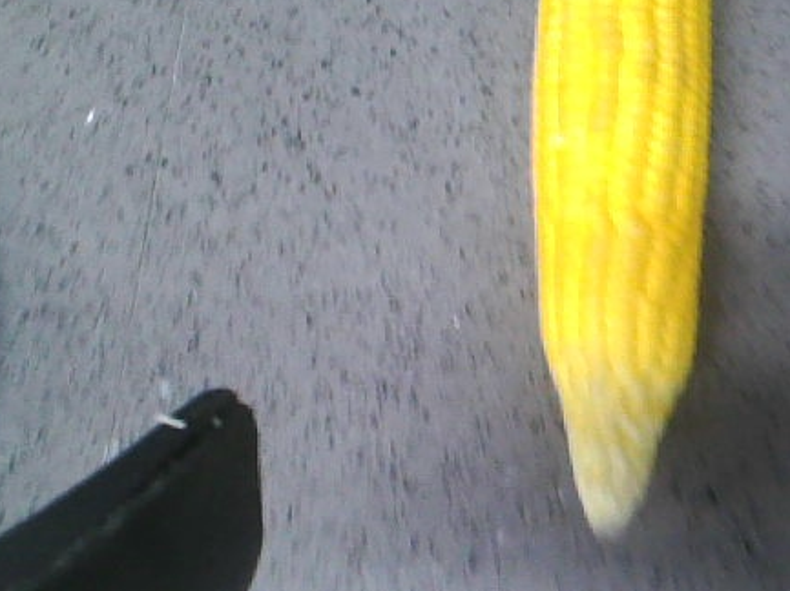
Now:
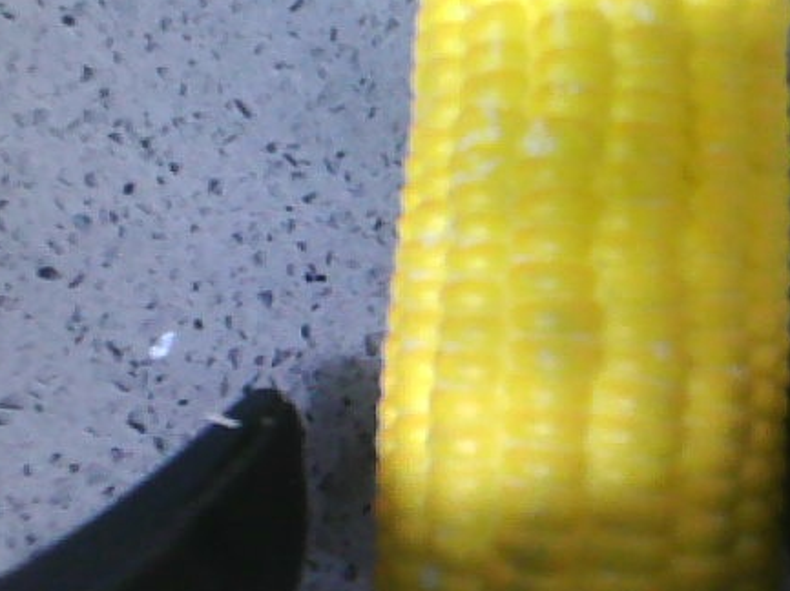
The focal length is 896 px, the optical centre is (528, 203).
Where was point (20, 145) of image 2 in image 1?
[338, 29]
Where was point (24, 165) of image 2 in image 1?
[340, 38]
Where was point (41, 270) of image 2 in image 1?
[351, 85]
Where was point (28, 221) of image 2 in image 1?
[344, 63]
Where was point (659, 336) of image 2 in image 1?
[647, 43]
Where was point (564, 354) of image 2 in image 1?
[609, 49]
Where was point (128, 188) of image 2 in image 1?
[391, 47]
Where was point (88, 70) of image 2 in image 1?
out of view
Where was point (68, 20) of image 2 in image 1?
out of view
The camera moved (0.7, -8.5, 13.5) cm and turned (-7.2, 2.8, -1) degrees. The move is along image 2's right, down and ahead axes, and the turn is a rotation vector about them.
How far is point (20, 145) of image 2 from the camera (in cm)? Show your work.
In image 1: (338, 29)
Lens distortion: small
With the camera's turn undone = (338, 29) rotated by (7.2, -2.8, 1) degrees = (289, -98)
Shift in x = 289 - 20 = 269 px
Pixels from centre = 289 - 528 = -239 px
Depth = (focal length * move right - pixels from centre * move ahead) / shift = (896 * 0.7 - (-239) * 13.5) / 269 = (627.2 - (-3226.5)) / 269 = 3853.7 / 269 = 14.3 cm
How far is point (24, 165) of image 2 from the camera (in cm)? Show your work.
In image 1: (340, 38)
Lens distortion: small
With the camera's turn undone = (340, 38) rotated by (7.2, -2.8, 1) degrees = (291, -88)
Shift in x = 291 - 24 = 267 px
Pixels from centre = 291 - 528 = -237 px
Depth = (focal length * move right - pixels from centre * move ahead) / shift = (896 * 0.7 - (-237) * 13.5) / 267 = (627.2 - (-3199.5)) / 267 = 3826.7 / 267 = 14.3 cm
